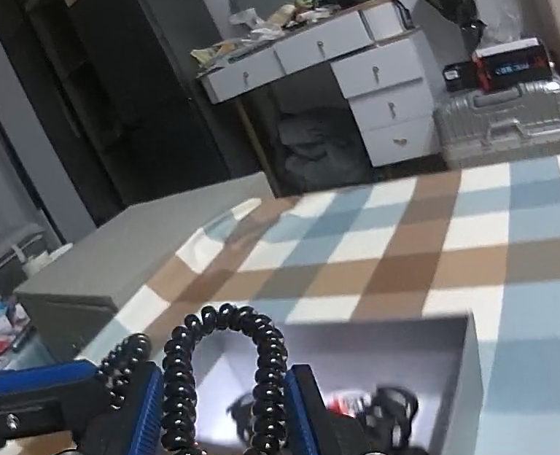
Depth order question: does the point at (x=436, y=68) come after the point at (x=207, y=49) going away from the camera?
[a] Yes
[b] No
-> b
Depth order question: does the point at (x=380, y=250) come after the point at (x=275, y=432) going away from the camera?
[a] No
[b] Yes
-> b
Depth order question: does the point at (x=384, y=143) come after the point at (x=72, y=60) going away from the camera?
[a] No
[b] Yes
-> a
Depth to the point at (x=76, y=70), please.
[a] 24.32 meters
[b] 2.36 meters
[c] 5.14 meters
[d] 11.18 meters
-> b
